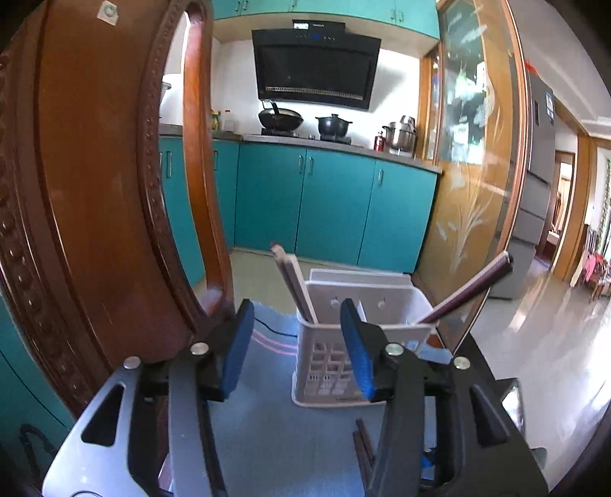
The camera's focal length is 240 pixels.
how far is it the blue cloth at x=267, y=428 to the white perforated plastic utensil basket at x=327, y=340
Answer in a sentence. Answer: The 3D distance between the blue cloth at x=267, y=428 and the white perforated plastic utensil basket at x=327, y=340 comes to 5.7 inches.
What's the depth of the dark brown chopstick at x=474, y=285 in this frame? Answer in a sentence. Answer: The z-distance from the camera to the dark brown chopstick at x=474, y=285 is 6.0 inches.
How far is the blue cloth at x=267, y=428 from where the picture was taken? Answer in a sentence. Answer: Relative to the camera, the blue cloth at x=267, y=428 sits at a depth of 8.5 inches.
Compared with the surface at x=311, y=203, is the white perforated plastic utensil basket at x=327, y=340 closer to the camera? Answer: yes
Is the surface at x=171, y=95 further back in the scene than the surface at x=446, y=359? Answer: yes
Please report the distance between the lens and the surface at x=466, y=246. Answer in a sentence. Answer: The camera is separated from the surface at x=466, y=246 by 36.0 inches.
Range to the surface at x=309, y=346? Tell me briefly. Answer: The surface at x=309, y=346 is at a depth of 8.0 inches.
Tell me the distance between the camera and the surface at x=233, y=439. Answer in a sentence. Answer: Along the camera's viewing axis, the surface at x=233, y=439 is 7.6 inches out.
